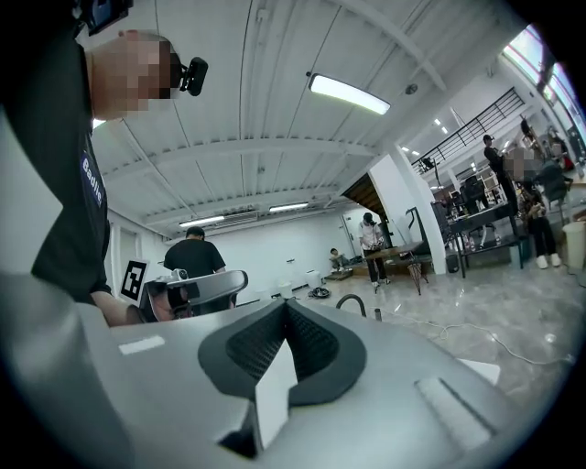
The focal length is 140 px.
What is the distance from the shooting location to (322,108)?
1548 millimetres

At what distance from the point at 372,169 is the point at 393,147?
0.978m

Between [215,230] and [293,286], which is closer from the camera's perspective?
[215,230]

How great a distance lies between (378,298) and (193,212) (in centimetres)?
435.4

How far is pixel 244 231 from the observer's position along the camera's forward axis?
4.514m

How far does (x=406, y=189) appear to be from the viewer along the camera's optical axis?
2.663 metres

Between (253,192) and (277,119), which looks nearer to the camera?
(277,119)

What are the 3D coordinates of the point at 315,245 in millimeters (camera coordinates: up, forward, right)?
(-576, 5092, 942)

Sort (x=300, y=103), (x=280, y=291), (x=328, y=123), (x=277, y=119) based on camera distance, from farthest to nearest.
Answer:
(x=280, y=291) → (x=328, y=123) → (x=277, y=119) → (x=300, y=103)

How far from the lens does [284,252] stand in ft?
15.534

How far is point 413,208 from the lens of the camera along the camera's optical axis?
2507 mm

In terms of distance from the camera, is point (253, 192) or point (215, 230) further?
point (215, 230)

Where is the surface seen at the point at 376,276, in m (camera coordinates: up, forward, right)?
(-1.011, 2.628, 1.877)

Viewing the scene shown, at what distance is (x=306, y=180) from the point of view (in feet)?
11.461

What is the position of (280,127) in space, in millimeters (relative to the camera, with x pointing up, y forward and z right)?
(1499, 1761, -141)

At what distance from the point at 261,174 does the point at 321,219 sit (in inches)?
129.92

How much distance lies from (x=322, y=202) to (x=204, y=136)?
4.365m

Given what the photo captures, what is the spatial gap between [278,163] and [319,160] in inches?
35.20

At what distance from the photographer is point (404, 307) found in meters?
1.489

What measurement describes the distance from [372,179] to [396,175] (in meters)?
0.642

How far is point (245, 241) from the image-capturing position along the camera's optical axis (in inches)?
175.67

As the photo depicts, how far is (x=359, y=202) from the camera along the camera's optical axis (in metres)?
4.695

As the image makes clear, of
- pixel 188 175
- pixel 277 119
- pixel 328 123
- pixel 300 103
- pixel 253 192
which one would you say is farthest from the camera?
pixel 253 192
